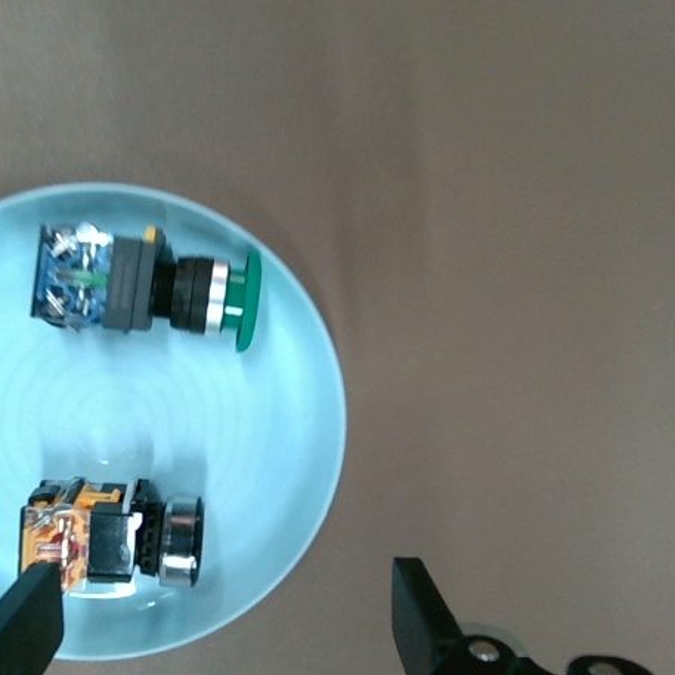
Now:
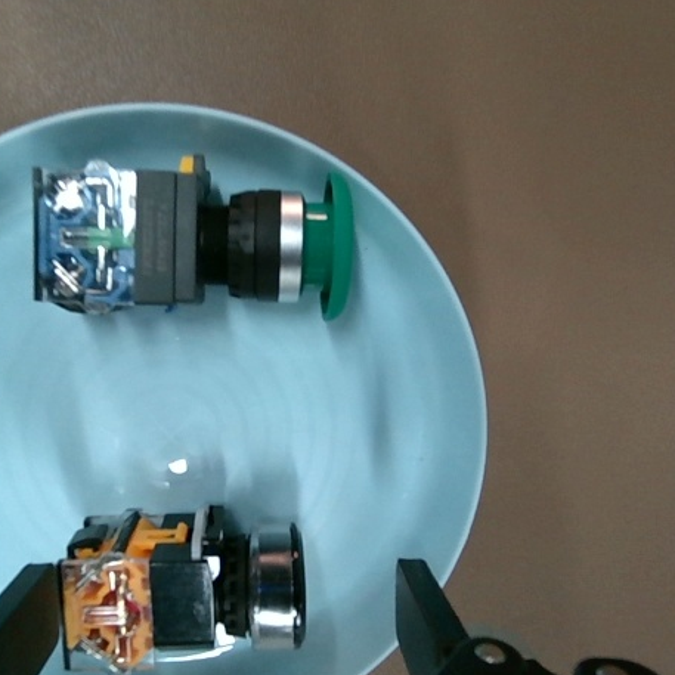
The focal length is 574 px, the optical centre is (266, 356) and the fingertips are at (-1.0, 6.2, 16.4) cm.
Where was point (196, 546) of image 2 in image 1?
[126, 504]
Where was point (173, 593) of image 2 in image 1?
[105, 536]
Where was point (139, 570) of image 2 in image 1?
[82, 518]
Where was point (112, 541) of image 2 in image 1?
[62, 498]
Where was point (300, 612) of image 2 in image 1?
[196, 558]
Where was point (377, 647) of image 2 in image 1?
[252, 594]
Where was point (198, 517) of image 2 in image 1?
[129, 486]
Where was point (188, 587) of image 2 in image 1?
[117, 533]
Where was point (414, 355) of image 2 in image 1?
[300, 383]
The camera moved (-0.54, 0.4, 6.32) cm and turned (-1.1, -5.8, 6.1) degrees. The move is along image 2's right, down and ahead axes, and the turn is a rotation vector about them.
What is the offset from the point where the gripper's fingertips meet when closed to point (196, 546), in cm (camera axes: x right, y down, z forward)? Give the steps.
Match in image 1: (126, 504)
Lens distortion: small
Corrected for the turn = (126, 504) rotated by (1.1, 5.8, -6.1) degrees = (202, 500)
Shift in y = 500 - 546 = -46 px
Pixels from centre = 500 - 356 = 144 px
Depth = (focal length * move down - pixels from centre * move ahead) / shift = (574 * 0.4 - 144 * 6.32) / (-46) = (229.6 - 910.08) / (-46) = -680.48 / (-46) = 14.8 cm
Right of the camera = (x - centre x) * depth / focal length = (196 - 266) * 14.8 / 574 = -1.8 cm
Down from the camera = (y - centre y) * depth / focal length = (546 - 356) * 14.8 / 574 = 4.9 cm
From the fingertips = (right, down, depth) - fingertips = (-1.8, 4.9, 14.8) - (-1.0, 6.2, 16.4) = (-0.8, -1.3, -1.6) cm
Between the fingers? maybe
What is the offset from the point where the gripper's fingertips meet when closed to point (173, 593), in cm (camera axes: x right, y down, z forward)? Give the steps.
Match in image 1: (105, 536)
Lens distortion: small
Corrected for the turn = (105, 536) rotated by (1.1, 5.8, -6.1) degrees = (186, 533)
Shift in y = 533 - 593 = -60 px
Pixels from centre = 533 - 356 = 177 px
Depth = (focal length * move down - pixels from centre * move ahead) / shift = (574 * 0.4 - 177 * 6.32) / (-60) = (229.6 - 1118.64) / (-60) = -889.04 / (-60) = 14.8 cm
Right of the camera = (x - centre x) * depth / focal length = (173 - 266) * 14.8 / 574 = -2.4 cm
Down from the camera = (y - centre y) * depth / focal length = (593 - 356) * 14.8 / 574 = 6.1 cm
From the fingertips = (right, down, depth) - fingertips = (-2.4, 6.1, 14.8) - (-1.0, 6.2, 16.4) = (-1.4, -0.1, -1.6) cm
Between the fingers? yes
